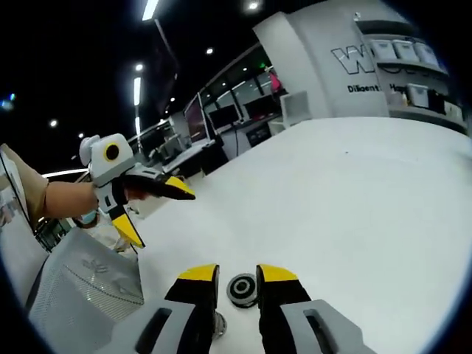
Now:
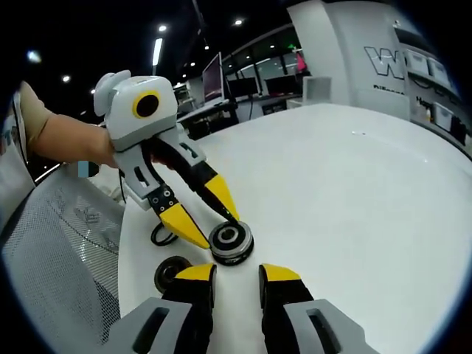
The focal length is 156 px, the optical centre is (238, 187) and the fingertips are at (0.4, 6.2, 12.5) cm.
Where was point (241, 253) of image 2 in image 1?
[253, 299]
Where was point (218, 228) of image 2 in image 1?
[233, 281]
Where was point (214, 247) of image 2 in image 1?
[231, 296]
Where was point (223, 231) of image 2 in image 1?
[237, 283]
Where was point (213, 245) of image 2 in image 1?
[230, 294]
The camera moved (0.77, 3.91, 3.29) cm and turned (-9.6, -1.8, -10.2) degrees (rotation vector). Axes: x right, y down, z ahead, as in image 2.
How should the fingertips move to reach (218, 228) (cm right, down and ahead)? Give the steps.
Same point in image 1: (233, 281)
Lens distortion: too large to triangulate
Depth ≈ 14.7 cm
Right of the camera = (x − centre x) × depth / focal length = (218 − 238) × 14.7 / 156 = -1.9 cm
Down from the camera = (y − centre y) × depth / focal length = (228 − 187) × 14.7 / 156 = 3.9 cm
Offset = (right, down, depth) − fingertips = (-1.9, 3.9, 14.7) − (0.4, 6.2, 12.5) = (-2.3, -2.3, 2.2) cm
Between the fingers? no
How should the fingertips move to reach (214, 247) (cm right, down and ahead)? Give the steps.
Same point in image 1: (231, 296)
Lens distortion: too large to triangulate
Depth ≈ 13.2 cm
Right of the camera ≈ -2.1 cm
Down from the camera ≈ 5.4 cm
Offset = (right, down, depth) − fingertips = (-2.1, 5.4, 13.2) − (0.4, 6.2, 12.5) = (-2.5, -0.8, 0.7) cm
Between the fingers? maybe
